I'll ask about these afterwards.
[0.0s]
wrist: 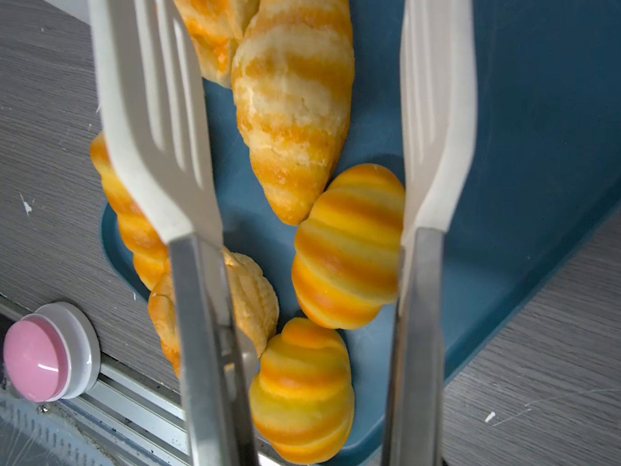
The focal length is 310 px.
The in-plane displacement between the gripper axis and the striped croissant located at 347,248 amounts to 1.4 cm right and 2.5 cm up.
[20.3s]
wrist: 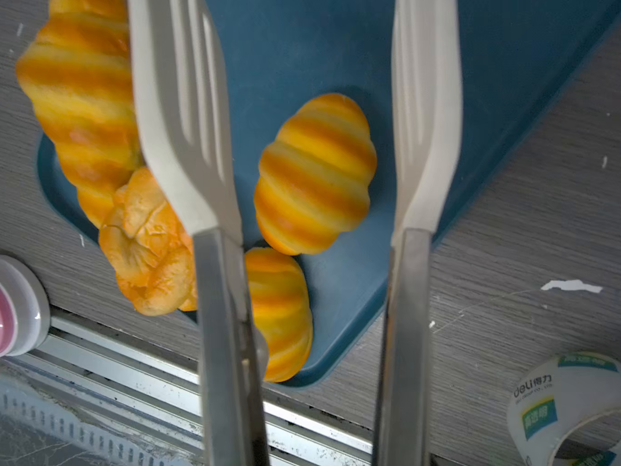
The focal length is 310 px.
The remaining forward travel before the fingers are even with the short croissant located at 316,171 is 9.7 cm.
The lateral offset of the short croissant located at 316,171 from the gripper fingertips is 0.1 cm left.
